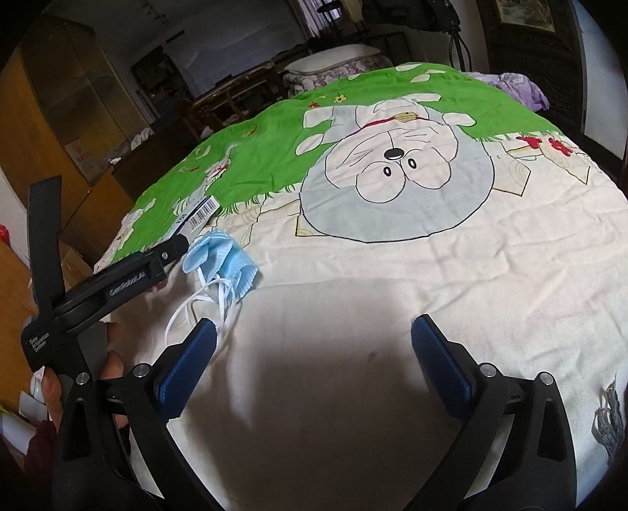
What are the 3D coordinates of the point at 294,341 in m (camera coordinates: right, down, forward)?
(-0.011, 0.047, 0.121)

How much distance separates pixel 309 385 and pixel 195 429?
0.264ft

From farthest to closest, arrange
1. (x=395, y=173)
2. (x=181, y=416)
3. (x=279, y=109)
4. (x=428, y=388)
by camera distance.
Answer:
(x=279, y=109) → (x=395, y=173) → (x=181, y=416) → (x=428, y=388)

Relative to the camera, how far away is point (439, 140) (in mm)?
190

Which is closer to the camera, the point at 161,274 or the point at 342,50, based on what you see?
the point at 161,274

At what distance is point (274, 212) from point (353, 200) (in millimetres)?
71

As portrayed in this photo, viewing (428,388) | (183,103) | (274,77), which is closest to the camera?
(428,388)

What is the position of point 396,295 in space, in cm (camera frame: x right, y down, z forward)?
(4.2, 2.2, 11.7)

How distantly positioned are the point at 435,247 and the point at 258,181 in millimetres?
204

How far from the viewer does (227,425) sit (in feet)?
0.33

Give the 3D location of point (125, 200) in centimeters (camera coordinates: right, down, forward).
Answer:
(-75.1, -20.2, 72.7)

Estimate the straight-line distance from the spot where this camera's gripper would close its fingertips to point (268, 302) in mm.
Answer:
34

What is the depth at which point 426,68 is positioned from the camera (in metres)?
0.36

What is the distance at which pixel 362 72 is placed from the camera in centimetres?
140.2

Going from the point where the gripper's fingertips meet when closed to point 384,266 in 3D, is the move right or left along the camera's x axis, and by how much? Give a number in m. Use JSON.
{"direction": "right", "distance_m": 0.038}

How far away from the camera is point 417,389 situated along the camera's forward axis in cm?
8.3

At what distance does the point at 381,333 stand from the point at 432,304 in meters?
0.03

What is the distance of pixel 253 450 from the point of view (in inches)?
3.41

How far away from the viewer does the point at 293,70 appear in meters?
1.45

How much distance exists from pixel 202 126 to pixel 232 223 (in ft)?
5.87

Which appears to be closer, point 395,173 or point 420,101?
point 395,173

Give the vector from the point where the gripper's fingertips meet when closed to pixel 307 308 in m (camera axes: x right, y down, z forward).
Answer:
(-0.005, -0.005, 0.002)

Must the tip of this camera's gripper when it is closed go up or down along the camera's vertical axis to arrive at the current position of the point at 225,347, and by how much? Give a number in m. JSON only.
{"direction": "down", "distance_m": 0.023}

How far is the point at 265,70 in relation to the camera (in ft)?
5.97

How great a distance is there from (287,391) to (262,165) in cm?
25.8

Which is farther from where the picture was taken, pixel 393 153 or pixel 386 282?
pixel 393 153

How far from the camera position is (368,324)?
112 mm
